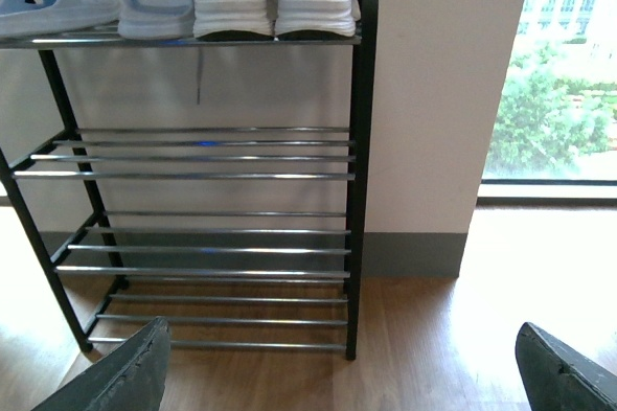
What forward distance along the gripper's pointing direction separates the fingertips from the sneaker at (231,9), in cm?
Still 41.5 cm.

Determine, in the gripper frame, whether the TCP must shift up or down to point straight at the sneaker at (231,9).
The gripper should go up.

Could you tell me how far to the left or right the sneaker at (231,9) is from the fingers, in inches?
Best guess: 3.6 in left.

